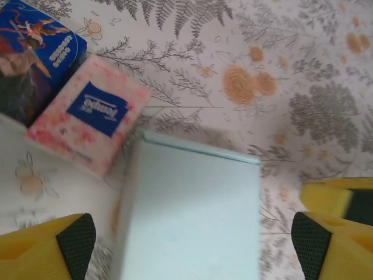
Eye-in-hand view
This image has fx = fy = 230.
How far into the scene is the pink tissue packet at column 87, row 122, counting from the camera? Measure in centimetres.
14.9 cm.
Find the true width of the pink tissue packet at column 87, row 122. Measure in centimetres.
Close to 4.9 cm.
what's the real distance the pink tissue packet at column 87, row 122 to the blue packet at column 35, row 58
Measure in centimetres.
My estimate is 5.1 cm.
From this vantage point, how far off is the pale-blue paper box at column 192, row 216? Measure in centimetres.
Depth: 15.4 cm.
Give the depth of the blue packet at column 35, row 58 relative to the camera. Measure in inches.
The camera is 5.6 in from the blue packet at column 35, row 58.
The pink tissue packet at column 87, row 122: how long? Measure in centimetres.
That's around 7.2 cm.
